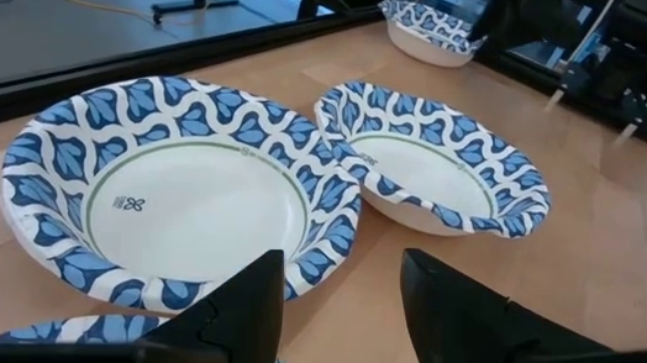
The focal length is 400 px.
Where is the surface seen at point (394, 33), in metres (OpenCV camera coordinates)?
(0.106, -0.221, 0.613)

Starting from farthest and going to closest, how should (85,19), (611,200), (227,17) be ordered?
(227,17) > (85,19) > (611,200)

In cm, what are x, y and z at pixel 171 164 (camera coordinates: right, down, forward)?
(-10.3, -1.1, 26.6)

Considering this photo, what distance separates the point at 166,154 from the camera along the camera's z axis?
0.882 feet

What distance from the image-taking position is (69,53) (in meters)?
1.770

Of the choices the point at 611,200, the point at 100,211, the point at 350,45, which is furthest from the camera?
the point at 350,45

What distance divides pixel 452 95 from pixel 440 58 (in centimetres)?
9.6

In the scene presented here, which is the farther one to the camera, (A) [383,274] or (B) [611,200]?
(B) [611,200]

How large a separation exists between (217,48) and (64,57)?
1735mm

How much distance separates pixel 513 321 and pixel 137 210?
222 mm

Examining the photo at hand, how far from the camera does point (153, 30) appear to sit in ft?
7.105

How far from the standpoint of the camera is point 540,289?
291 millimetres

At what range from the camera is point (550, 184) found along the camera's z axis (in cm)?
42.3

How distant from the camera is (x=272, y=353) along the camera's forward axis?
8.5 cm

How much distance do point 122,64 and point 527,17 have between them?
0.429 metres

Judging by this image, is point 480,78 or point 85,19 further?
point 85,19

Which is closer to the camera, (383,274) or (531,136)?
(383,274)

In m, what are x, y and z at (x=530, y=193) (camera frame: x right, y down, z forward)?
(0.155, 0.009, 0.305)

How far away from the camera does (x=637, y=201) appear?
1.474 ft

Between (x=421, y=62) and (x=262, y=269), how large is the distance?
586 millimetres

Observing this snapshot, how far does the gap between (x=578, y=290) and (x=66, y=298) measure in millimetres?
339

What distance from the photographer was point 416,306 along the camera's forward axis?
0.092 m

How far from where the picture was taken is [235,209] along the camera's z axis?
259 mm
